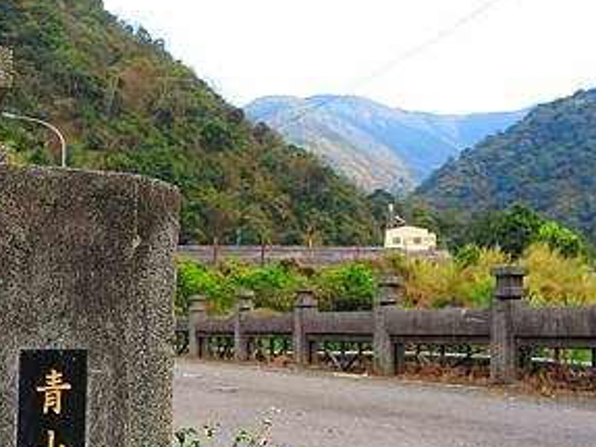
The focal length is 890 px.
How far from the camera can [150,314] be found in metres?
2.25

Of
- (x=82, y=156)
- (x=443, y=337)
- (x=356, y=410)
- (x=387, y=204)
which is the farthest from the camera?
(x=387, y=204)

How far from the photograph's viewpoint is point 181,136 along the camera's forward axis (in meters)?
71.1

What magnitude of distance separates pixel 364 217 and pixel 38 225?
67.3 meters

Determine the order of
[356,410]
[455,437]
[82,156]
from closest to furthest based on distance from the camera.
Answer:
[455,437], [356,410], [82,156]

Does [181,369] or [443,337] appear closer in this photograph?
[443,337]

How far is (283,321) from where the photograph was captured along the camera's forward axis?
14860mm

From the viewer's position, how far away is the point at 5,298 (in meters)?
2.09

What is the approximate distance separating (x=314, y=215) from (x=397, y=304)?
54291 mm

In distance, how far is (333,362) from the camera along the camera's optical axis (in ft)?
44.7

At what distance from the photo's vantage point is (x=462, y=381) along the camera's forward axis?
32.7 ft

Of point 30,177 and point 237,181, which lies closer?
point 30,177

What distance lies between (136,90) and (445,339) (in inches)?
2832

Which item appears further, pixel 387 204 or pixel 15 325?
pixel 387 204

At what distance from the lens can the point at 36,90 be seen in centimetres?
7113

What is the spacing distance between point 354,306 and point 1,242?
19232mm

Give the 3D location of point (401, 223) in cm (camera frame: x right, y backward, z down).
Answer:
(733, -6224, 1)

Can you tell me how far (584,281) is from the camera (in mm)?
14318

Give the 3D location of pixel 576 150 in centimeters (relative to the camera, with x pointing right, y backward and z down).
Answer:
(2364, -7471, -617)

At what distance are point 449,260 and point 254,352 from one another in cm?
454

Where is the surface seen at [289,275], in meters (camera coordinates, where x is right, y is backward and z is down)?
(-0.26, -28.65, 1.69)

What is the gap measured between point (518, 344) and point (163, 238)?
758 centimetres

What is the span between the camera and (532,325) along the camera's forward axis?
8.92 meters
